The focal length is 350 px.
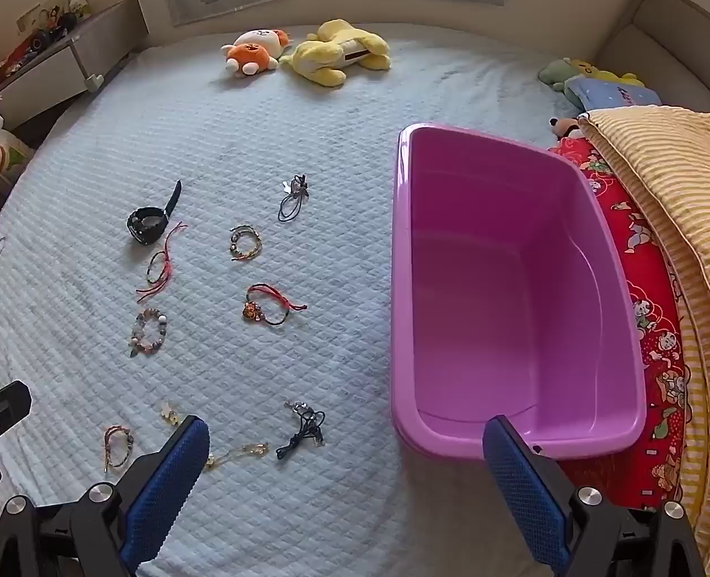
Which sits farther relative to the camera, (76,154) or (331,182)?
(76,154)

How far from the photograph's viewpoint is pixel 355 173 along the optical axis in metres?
0.573

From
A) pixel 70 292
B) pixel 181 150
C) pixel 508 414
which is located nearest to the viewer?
pixel 508 414

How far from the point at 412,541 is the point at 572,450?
0.226 metres

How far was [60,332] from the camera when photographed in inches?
16.37

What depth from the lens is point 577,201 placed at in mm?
368

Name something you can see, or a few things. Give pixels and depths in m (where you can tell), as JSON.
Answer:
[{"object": "empty purple bin", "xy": [508, 287], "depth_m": 0.485}, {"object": "striped yellow blanket", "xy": [693, 264]}, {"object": "red patterned cloth", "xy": [654, 332]}]

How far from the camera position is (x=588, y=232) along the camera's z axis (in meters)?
0.346

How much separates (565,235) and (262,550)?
548mm

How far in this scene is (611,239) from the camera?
31.3cm

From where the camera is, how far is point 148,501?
0.064m

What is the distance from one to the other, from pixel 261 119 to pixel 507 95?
632mm

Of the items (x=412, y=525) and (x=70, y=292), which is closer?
(x=412, y=525)

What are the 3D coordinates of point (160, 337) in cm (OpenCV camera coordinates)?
(-27.0, 6.2, 42.4)

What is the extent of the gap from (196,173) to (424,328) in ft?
1.588

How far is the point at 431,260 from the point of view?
499 mm

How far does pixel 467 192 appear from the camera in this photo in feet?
1.458

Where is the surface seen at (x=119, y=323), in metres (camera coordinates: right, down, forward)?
(-0.351, 0.042, 0.428)
